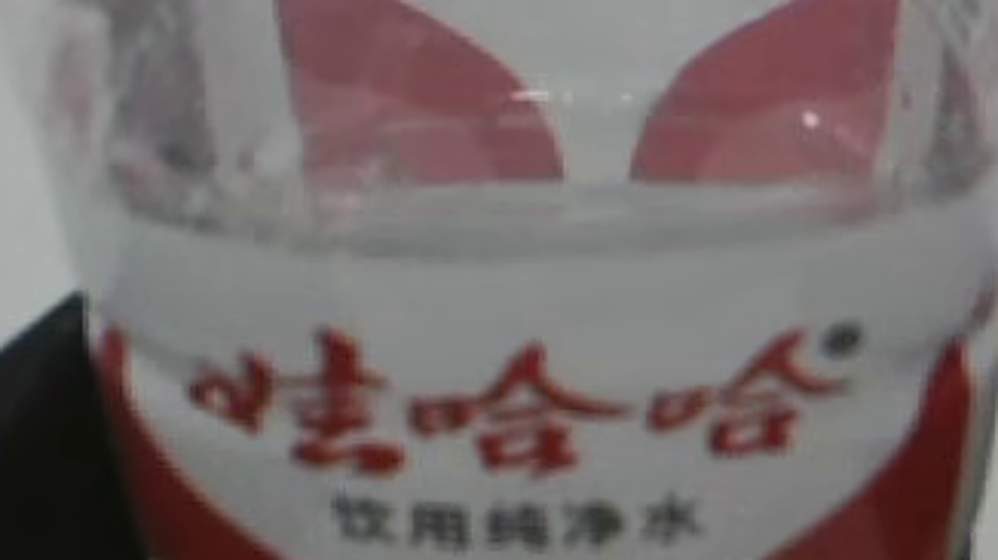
**Question:** How far are the fingers' ends from the bottle at (647, 408)? Measure in cm.
**Answer:** 4.4 cm.

